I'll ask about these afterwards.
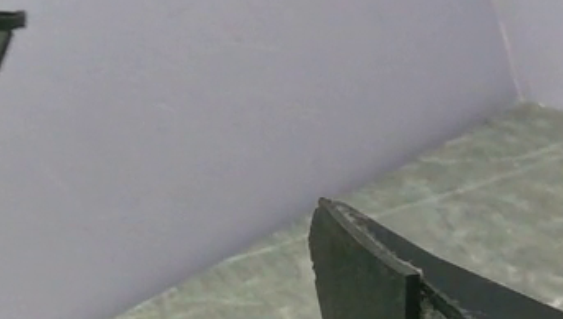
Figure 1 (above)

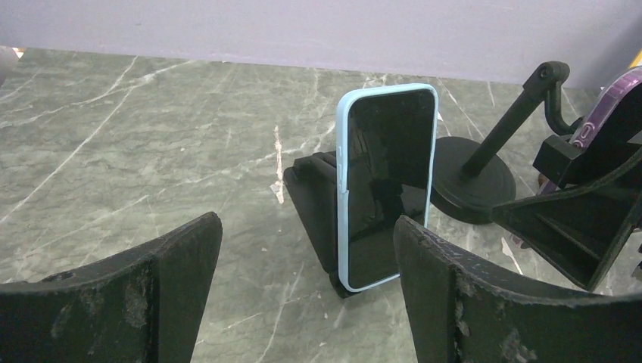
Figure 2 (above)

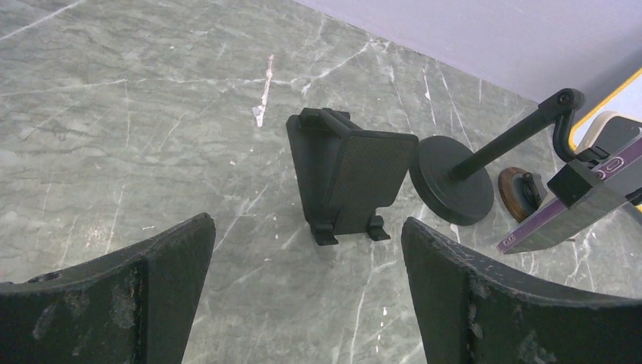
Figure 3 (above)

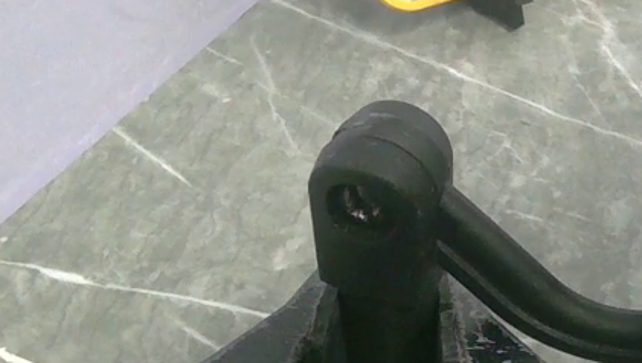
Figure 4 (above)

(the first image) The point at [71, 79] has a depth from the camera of 677 mm.
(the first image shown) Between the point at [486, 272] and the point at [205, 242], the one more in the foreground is the point at [486, 272].
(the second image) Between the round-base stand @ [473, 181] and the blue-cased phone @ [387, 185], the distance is 174 mm.
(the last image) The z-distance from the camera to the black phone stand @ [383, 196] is 95 mm.
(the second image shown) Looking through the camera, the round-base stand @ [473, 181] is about 353 mm away.
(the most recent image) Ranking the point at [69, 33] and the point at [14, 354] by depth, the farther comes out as the point at [69, 33].
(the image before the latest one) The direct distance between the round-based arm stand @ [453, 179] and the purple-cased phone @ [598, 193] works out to 152 mm.
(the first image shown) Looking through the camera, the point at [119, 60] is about 688 mm away.
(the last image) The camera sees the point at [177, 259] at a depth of 289 mm.
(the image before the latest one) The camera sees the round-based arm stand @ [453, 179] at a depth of 364 mm.
